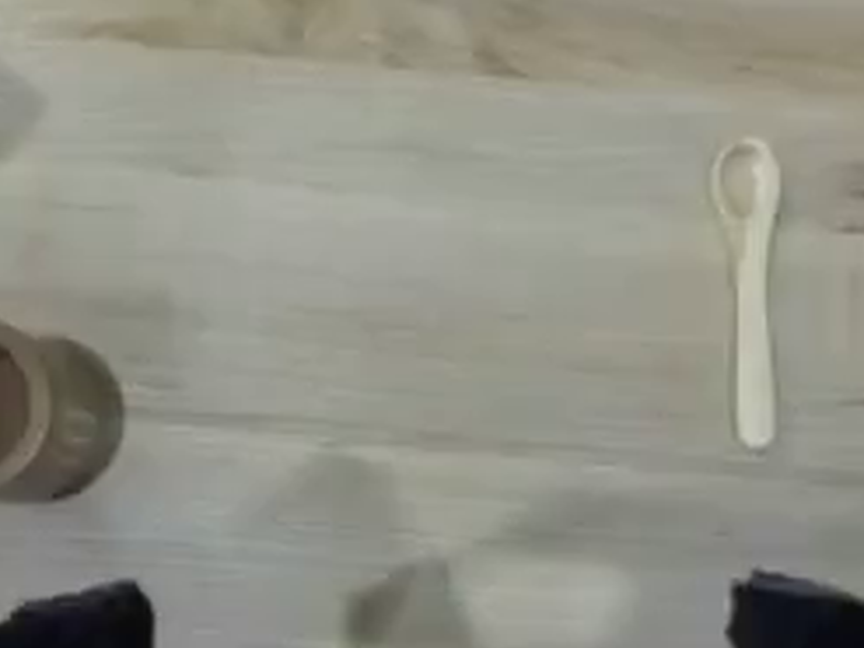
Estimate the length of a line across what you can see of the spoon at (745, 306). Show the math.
True span ≈ 11.2 cm
Edges: (745, 138), (745, 446)
Apparent span = 446 - 138 = 308 px
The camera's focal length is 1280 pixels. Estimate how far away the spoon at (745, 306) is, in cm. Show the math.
Depth = focal length * true span / apparent span = 1280 * 11.2 / 308 = 46.5 cm
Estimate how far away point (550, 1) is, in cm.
46.6
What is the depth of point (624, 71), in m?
0.47
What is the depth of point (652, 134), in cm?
46.4
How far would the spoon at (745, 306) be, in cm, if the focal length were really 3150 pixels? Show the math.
Depth = focal length * true span / apparent span = 3150 * 11.2 / 308 = 114.5 cm
